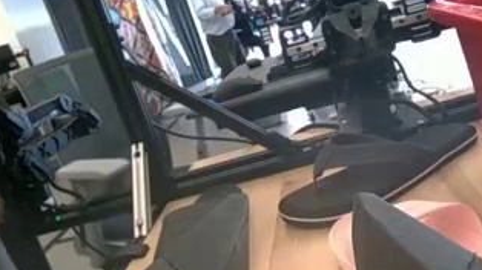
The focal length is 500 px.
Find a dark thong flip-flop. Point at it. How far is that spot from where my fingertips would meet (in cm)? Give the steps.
Where the fingertips would meet: pixel (308, 209), depth: about 10.9 cm
Dark thong flip-flop: pixel (389, 164), depth: about 63.9 cm
Forward = object depth - fingertip depth = 63.9 - 10.9 = 53.0 cm
Right of the fingertips: about 15.4 cm
Down from the fingertips: about 3.4 cm
Total distance = sqrt(forward^2 + right^2 + down^2) = sqrt(53.0^2 + 15.4^2 + 3.4^2) = 55.3 cm
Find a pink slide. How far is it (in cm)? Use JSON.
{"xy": [453, 220], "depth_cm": 39.7}
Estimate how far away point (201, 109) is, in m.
0.77
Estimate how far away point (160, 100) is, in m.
0.81
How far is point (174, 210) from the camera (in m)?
0.77
